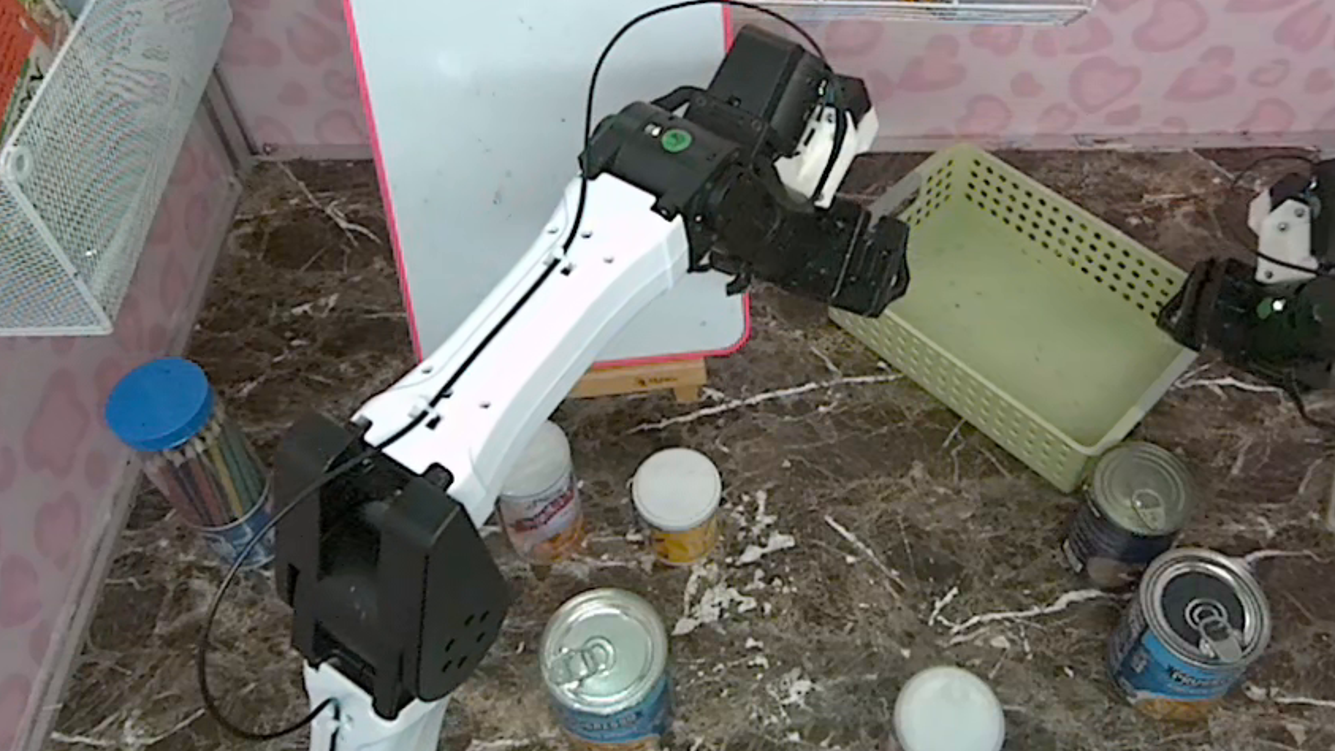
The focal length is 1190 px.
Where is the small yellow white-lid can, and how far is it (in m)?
(678, 493), 0.907 m
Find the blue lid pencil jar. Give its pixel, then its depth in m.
(174, 430), 0.790 m
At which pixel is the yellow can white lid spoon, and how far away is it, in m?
(946, 721), 0.733 m
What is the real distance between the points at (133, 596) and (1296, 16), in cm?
115.7
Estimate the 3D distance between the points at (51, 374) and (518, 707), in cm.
46.6
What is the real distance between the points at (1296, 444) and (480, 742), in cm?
70.4
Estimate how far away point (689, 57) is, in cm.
67.8
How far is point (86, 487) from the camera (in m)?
1.01
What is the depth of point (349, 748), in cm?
56.9
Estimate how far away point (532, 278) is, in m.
0.57
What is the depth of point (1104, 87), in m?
1.23
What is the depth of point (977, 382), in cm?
95.6
